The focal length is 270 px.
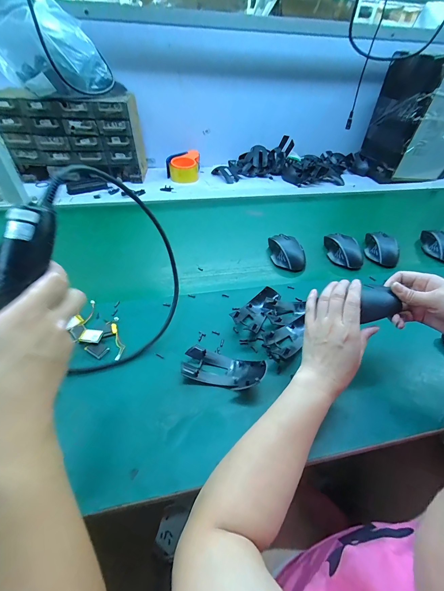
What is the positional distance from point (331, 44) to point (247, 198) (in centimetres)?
51.7

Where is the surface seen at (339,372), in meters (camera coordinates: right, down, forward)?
(0.134, 0.088, 0.299)

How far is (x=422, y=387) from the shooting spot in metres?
0.38

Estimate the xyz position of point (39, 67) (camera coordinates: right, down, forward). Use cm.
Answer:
(-43.7, -55.1, 66.8)

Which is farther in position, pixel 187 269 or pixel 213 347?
pixel 187 269

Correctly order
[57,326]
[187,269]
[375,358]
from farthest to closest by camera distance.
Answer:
1. [187,269]
2. [375,358]
3. [57,326]

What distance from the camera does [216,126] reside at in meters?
1.21

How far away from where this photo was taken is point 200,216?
732 millimetres

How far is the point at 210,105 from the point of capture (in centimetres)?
112.8

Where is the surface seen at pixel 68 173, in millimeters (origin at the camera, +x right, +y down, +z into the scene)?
(-447, -357, 809)

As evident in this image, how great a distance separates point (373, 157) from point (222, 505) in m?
1.06

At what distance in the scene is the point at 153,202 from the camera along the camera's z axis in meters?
0.75

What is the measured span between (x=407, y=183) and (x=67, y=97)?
1046 mm

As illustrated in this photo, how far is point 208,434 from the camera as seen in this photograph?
1.151 ft

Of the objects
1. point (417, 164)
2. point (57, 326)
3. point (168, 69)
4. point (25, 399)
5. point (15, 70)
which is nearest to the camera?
point (25, 399)

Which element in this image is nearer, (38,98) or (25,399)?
(25,399)

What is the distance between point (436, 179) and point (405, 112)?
0.30 m

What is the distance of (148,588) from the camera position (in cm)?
41.0

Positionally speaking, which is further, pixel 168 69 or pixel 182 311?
pixel 168 69

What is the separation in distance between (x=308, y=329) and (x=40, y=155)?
887 millimetres

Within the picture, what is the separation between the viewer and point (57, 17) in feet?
2.00

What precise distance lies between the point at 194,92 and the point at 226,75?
0.18m

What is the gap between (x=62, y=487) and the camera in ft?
0.73
